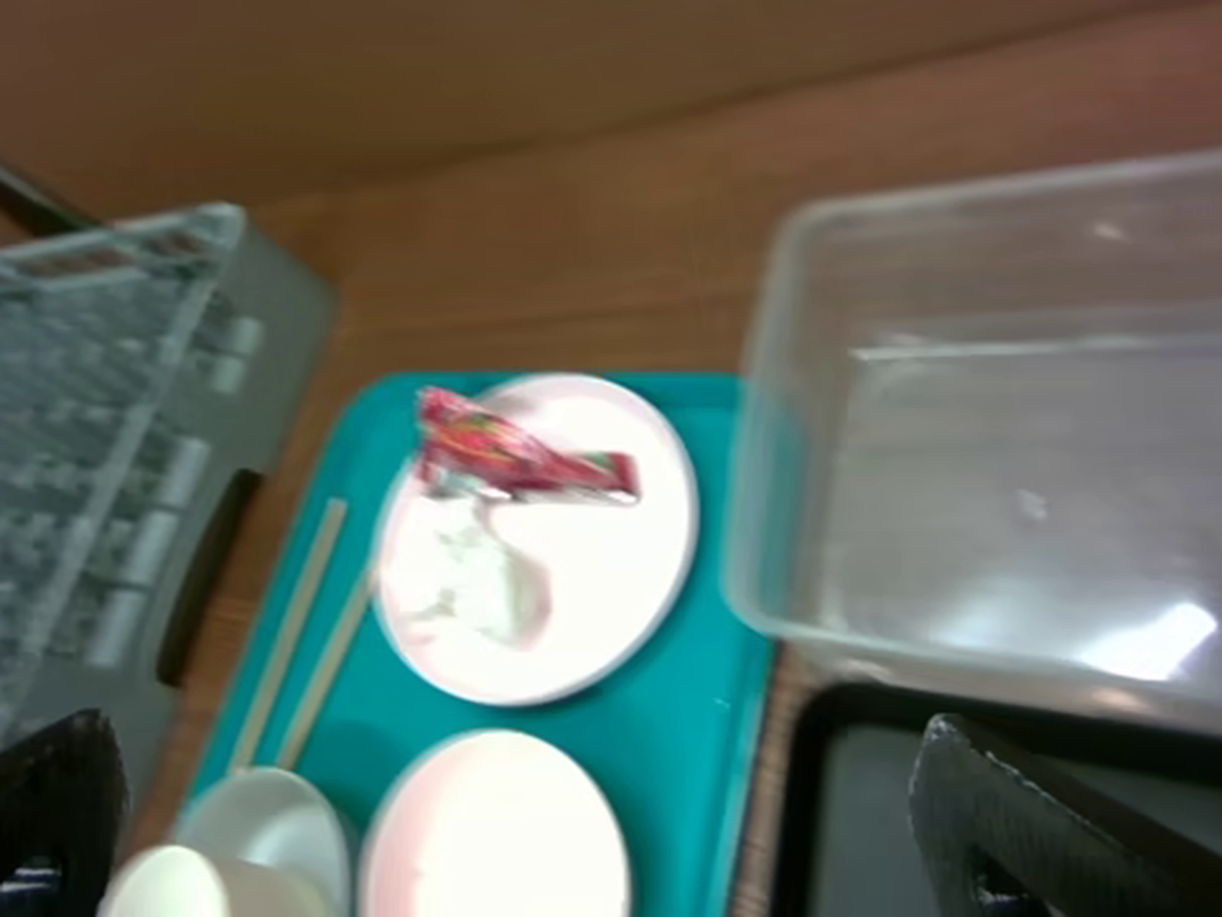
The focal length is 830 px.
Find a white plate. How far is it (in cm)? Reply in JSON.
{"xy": [497, 841], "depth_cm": 36.3}
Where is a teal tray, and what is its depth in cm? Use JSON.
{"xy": [660, 727], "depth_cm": 38.0}
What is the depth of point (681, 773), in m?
0.37
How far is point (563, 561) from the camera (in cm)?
43.7
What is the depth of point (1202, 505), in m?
0.32
